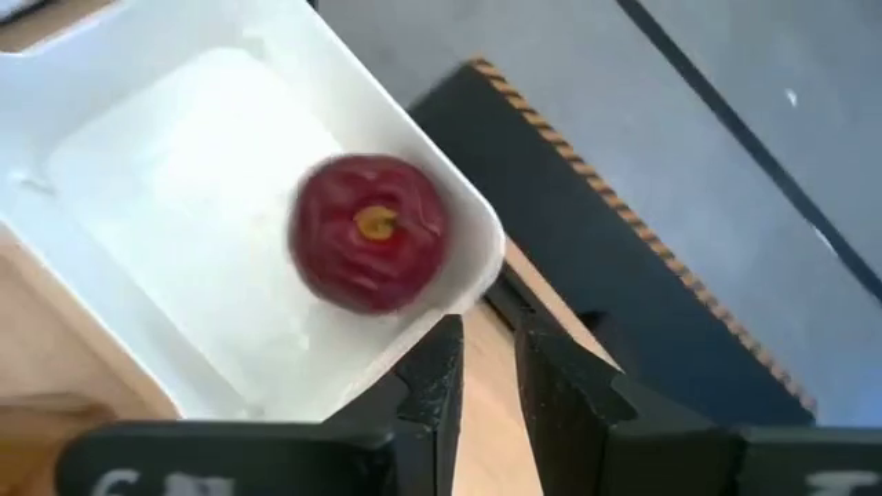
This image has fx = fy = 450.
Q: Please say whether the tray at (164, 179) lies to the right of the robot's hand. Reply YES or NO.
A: NO
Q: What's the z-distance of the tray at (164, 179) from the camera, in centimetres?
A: The depth is 22.9 cm.
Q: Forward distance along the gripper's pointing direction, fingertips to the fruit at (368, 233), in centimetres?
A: About 6.6 cm, forward only.
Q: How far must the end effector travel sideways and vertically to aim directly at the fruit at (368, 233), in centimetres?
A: Jog 3.9 cm left and 0.4 cm up.
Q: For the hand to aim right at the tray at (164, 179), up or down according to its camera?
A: Head up to aim at the tray at (164, 179).
